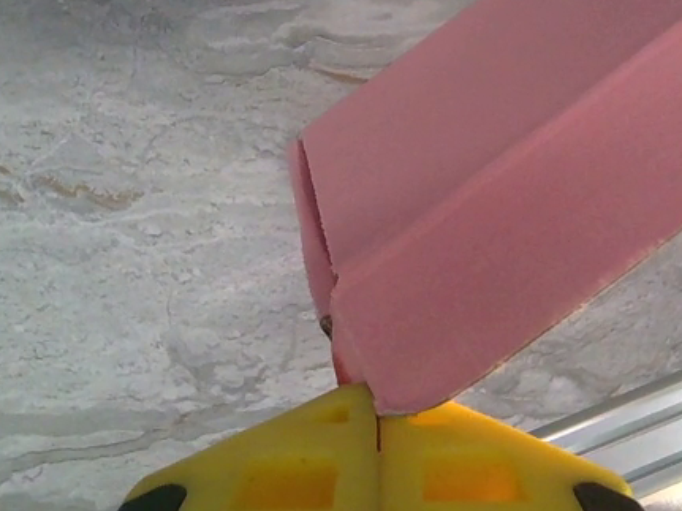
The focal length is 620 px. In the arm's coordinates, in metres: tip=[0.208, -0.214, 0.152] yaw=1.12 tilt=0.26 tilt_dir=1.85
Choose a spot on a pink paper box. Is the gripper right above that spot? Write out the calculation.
Pink paper box: at (589, 106)
Going straight down, the gripper lands at: (301, 179)
Offset right in the image ≈ 0.041 m
Offset up in the image ≈ 0.043 m
Image right, in the arm's axes = (cos(yaw), sin(yaw)) = (cos(1.12), sin(1.12)) = (0.436, 0.900)
Image up, in the arm's axes = (-sin(yaw), cos(yaw)) = (-0.900, 0.436)
Move = offset right × image right + offset up × image up = 0.041 × (0.436, 0.900) + 0.043 × (-0.900, 0.436) = (-0.021, 0.056) m
Target = tip + move = (0.208, -0.214) + (-0.021, 0.056) = (0.187, -0.158) m
Length of the move = √((-0.021)² + 0.056²) = 0.060 m
Lined up (within 0.02 m)? 0.060 ≥ 0.02, so no
